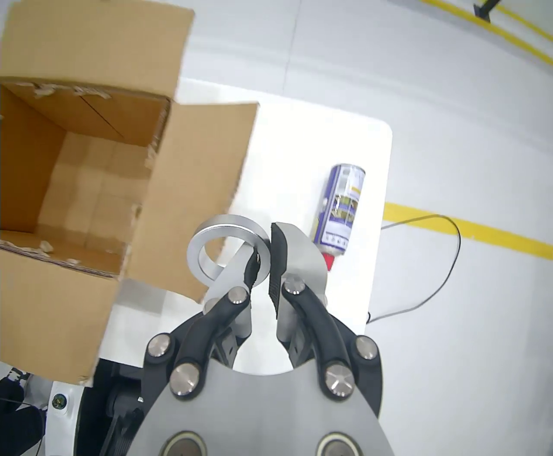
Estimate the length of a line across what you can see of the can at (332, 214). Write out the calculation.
Real size ≈ 6.6 cm
Opposite edges: (317, 211), (354, 220)
Size in the image = √((354 - 317)² + (220 - 211)²) = 38 px
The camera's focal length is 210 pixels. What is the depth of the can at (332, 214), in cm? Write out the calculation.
Depth = focal length × real size / size in the image = 210 × 6.6 / 38 = 36.5 cm
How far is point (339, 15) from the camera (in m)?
1.271
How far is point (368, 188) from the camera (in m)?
0.445
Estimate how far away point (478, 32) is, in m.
1.359
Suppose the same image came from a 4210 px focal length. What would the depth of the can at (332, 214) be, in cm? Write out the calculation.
Depth = focal length × real size / size in the image = 4210 × 6.6 / 38 = 731.2 cm
